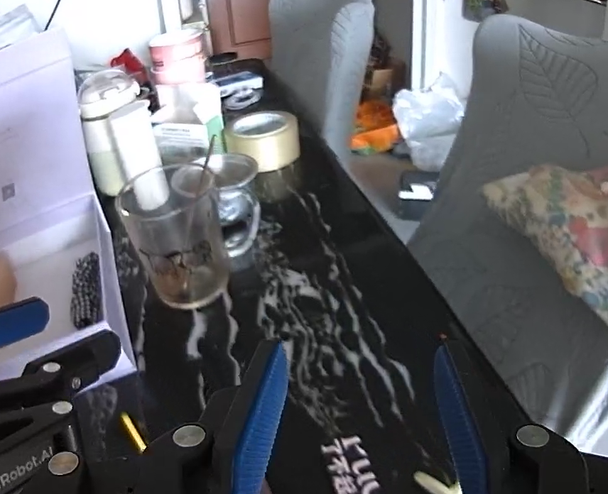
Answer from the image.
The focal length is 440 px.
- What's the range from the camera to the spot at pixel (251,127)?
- Its depth is about 62 centimetres.
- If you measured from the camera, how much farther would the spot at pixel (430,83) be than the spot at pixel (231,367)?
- It's 166 centimetres deeper.
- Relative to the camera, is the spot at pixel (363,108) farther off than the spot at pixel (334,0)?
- yep
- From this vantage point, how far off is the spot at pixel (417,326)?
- 35 centimetres, roughly.
